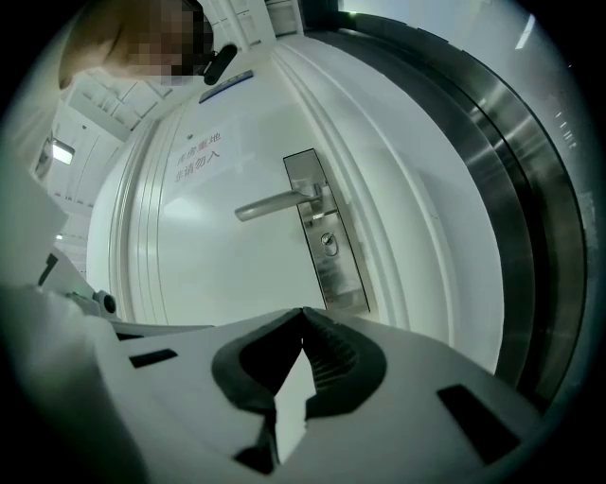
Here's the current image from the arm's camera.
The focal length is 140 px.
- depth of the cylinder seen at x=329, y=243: 23.4 cm.
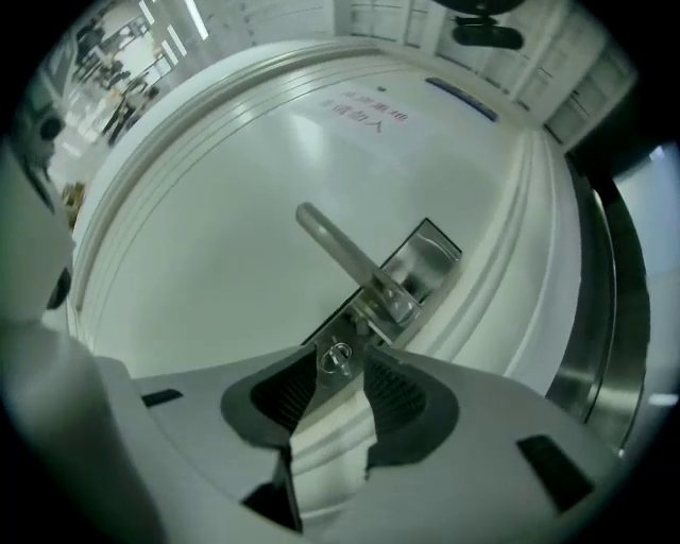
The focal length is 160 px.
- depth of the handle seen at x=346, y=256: 12.6 cm.
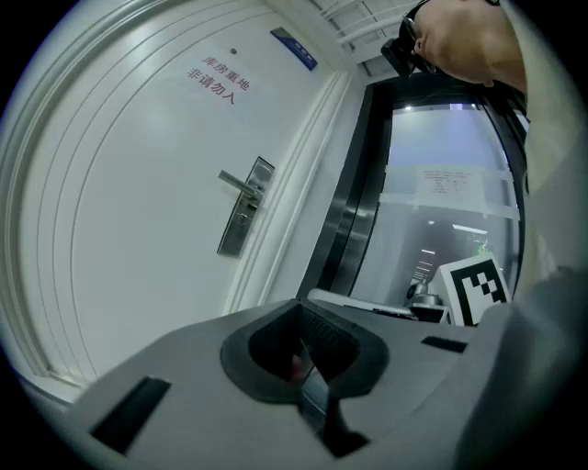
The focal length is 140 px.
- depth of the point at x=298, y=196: 48.6 cm.
